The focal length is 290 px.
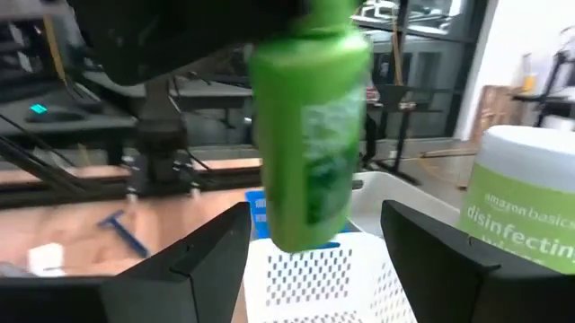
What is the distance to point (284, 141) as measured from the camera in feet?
0.29

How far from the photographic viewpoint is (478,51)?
4.20 meters

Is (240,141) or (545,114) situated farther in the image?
(240,141)

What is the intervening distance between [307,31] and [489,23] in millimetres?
5169

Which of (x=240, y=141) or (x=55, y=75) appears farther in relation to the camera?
(x=240, y=141)

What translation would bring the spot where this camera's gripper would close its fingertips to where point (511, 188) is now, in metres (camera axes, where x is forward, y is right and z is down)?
(0.125, 0.166, 0.004)

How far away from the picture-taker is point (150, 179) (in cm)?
54.9

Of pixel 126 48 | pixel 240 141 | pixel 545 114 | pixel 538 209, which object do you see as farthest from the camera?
pixel 240 141

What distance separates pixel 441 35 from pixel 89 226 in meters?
4.74

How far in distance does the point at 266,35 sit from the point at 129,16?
0.06 m

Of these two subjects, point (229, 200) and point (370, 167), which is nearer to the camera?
point (229, 200)

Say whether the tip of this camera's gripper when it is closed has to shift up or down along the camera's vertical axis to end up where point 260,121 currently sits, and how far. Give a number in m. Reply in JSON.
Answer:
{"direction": "up", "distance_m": 0.031}

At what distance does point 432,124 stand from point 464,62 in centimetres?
102.4

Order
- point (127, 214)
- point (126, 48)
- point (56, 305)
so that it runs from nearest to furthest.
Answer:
point (56, 305)
point (126, 48)
point (127, 214)

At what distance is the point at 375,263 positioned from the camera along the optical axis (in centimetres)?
30.8

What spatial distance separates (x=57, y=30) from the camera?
0.12 meters

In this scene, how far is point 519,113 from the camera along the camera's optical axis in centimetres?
417.3

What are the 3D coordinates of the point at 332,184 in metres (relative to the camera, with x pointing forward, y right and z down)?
(0.098, 0.013, 0.008)

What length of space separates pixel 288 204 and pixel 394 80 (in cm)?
427.3

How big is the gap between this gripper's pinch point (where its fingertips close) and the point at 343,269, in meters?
0.24

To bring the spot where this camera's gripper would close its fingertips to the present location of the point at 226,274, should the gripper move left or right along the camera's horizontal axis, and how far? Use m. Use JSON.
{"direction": "left", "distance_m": 0.029}

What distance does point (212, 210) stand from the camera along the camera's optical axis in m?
0.51

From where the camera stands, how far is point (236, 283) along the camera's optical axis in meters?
0.09

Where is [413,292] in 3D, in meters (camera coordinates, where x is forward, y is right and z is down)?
(0.084, 0.035, 0.038)

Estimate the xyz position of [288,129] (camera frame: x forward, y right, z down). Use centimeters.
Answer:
(8.7, -0.1, -0.9)

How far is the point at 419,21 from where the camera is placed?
3890 mm

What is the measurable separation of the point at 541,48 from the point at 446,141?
168.5 cm
